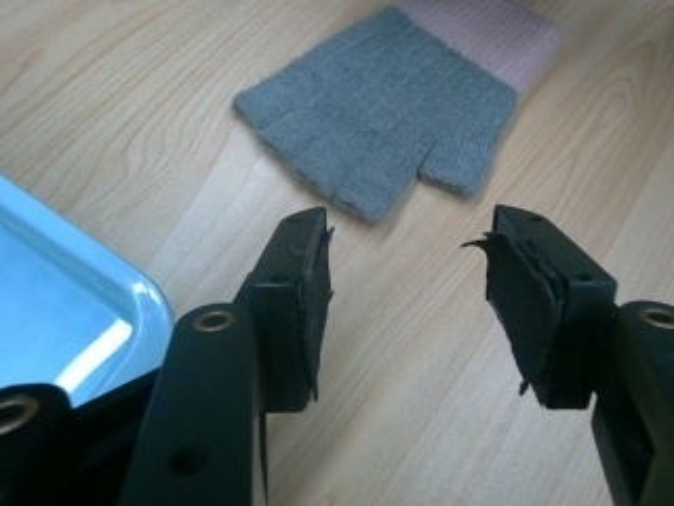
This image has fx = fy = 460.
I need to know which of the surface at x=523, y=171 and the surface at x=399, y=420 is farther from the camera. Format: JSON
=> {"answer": "surface at x=523, y=171"}
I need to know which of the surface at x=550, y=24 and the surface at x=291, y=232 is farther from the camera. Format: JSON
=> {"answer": "surface at x=550, y=24"}
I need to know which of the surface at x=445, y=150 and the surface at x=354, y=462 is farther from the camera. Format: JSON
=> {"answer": "surface at x=445, y=150"}
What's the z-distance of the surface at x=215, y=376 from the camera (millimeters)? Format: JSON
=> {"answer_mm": 66}
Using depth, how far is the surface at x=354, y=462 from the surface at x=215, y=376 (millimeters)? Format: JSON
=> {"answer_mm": 120}
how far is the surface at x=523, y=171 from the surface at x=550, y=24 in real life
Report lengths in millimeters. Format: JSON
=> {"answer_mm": 108}
